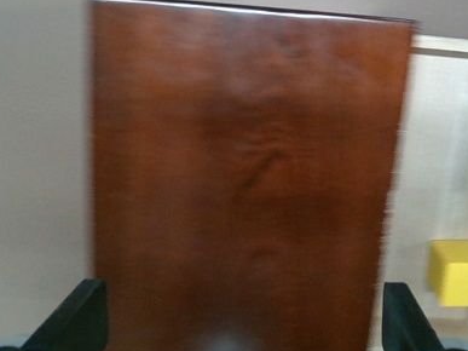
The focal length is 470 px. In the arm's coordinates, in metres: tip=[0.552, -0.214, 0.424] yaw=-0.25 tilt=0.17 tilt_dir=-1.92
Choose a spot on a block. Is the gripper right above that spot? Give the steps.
Block: at (460, 271)
Going straight down, the gripper lands at: (266, 124)
Offset right in the image: about 0.187 m
Offset up in the image: about -0.168 m
Image right, in the arm's axes = (cos(yaw), sin(yaw)) = (cos(-0.25), sin(-0.25)) = (0.969, -0.247)
Image up, in the arm's axes = (-sin(yaw), cos(yaw)) = (0.247, 0.969)
Move = offset right * image right + offset up * image up = 0.187 * (0.969, -0.247) + (-0.168) * (0.247, 0.969) = (0.140, -0.209) m
Goal = tip + move = (0.552, -0.214) + (0.140, -0.209) = (0.692, -0.423) m
Length of the move = sqrt(0.140^2 + (-0.209)^2) = 0.252 m
Lined up (within 0.02 m)? 0.252 >= 0.02, so no
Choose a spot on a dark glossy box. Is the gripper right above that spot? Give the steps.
Dark glossy box: at (247, 184)
Going straight down, the gripper lands at: (266, 124)
Offset right in the image: about -0.017 m
Offset up in the image: about -0.052 m
Image right, in the arm's axes = (cos(yaw), sin(yaw)) = (cos(-0.25), sin(-0.25)) = (0.969, -0.247)
Image up, in the arm's axes = (-sin(yaw), cos(yaw)) = (0.247, 0.969)
Move = offset right * image right + offset up * image up = -0.017 * (0.969, -0.247) + (-0.052) * (0.247, 0.969) = (-0.029, -0.046) m
Goal = tip + move = (0.552, -0.214) + (-0.029, -0.046) = (0.523, -0.260) m
Length of the move = sqrt((-0.029)^2 + (-0.046)^2) = 0.054 m
Lined up (within 0.02 m)? 0.054 >= 0.02, so no
